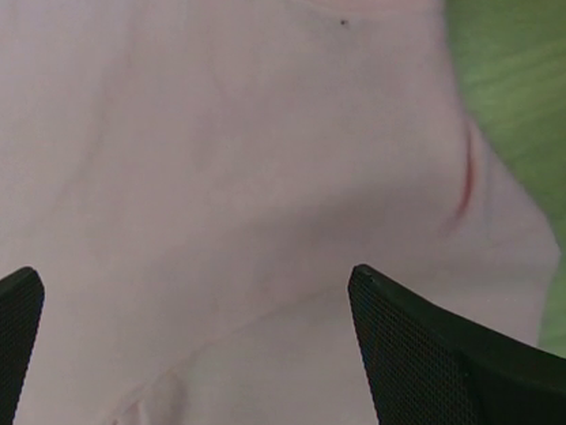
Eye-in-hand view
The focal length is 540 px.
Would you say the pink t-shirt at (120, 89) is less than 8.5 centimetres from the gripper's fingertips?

Nope.

